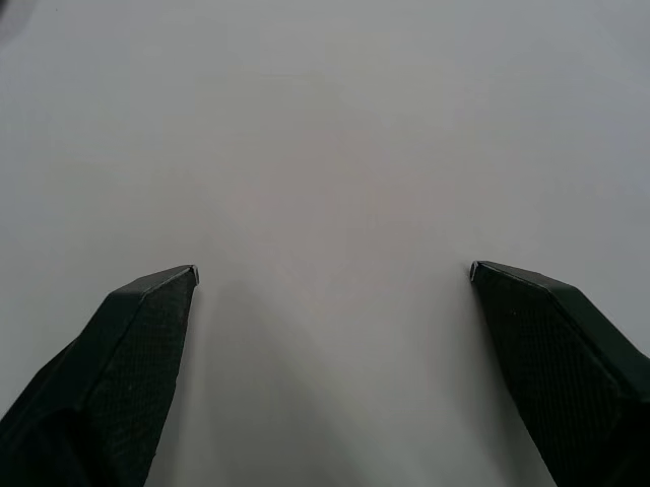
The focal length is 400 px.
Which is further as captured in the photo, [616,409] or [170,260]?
[170,260]

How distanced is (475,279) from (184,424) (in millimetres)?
77

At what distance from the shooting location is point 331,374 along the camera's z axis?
0.092m

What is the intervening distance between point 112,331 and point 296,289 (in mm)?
47

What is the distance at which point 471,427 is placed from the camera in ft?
0.278

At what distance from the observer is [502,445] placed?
0.083 m

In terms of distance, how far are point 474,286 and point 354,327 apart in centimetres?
3.2

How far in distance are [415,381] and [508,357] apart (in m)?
0.020

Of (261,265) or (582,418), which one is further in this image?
(261,265)

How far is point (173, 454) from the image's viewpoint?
0.086 metres

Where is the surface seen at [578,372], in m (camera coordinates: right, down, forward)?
(0.041, 0.021, 0.063)

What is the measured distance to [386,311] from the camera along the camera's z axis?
3.86 inches

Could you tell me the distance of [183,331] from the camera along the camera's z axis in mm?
83

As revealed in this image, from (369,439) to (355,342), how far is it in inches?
0.83

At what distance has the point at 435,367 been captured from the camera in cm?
9.1

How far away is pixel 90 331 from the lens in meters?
0.064

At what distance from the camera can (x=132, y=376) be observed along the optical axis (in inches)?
2.56

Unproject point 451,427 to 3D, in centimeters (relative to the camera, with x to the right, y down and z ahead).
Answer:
(2.8, 4.0, 8.5)

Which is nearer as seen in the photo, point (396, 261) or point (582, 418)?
point (582, 418)

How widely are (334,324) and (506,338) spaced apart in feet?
0.124

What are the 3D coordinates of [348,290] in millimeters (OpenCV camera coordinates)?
(7, 12, 101)
